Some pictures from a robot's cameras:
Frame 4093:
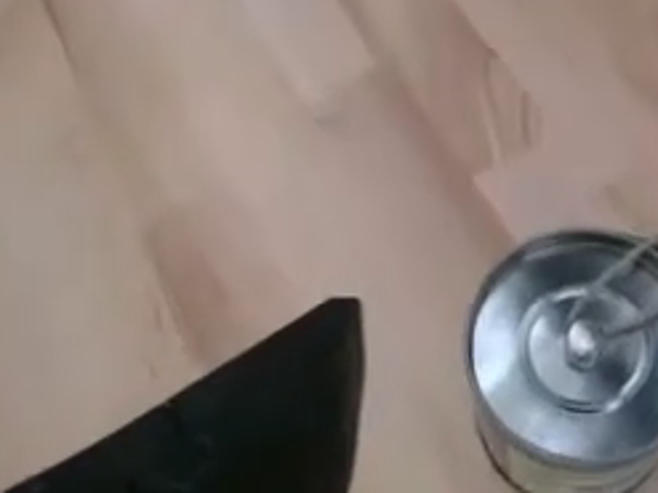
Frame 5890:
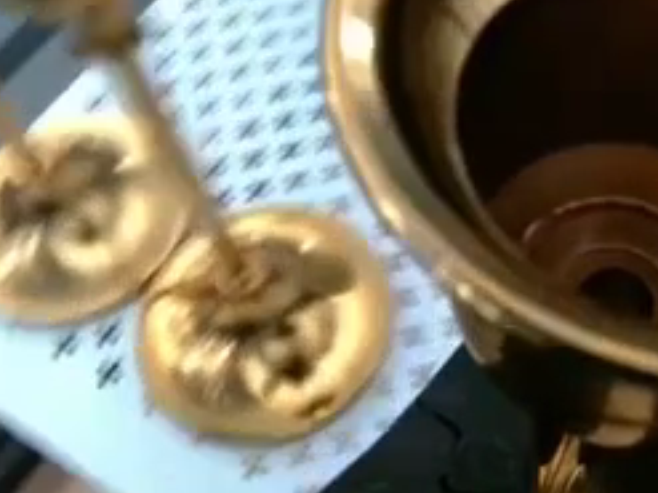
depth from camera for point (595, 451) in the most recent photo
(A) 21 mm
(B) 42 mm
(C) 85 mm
(C) 85 mm
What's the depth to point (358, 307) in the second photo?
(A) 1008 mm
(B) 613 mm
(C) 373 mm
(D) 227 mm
(D) 227 mm
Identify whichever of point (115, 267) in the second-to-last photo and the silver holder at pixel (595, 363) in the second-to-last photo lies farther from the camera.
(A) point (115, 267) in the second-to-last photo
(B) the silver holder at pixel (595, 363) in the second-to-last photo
(A) point (115, 267) in the second-to-last photo
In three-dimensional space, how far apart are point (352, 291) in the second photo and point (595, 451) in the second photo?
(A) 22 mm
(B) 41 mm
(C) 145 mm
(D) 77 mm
(C) 145 mm
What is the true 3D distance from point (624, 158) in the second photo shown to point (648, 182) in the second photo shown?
4 mm
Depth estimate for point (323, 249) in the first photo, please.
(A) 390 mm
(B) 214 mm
(A) 390 mm
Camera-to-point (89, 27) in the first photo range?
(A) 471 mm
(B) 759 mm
(A) 471 mm
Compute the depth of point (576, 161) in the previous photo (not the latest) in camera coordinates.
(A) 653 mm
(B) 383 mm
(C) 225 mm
(B) 383 mm
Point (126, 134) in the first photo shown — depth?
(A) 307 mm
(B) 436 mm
(B) 436 mm
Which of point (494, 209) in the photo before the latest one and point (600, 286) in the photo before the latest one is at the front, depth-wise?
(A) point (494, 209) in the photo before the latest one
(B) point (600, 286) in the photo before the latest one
(B) point (600, 286) in the photo before the latest one
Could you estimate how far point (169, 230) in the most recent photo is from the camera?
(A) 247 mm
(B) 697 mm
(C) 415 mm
(A) 247 mm
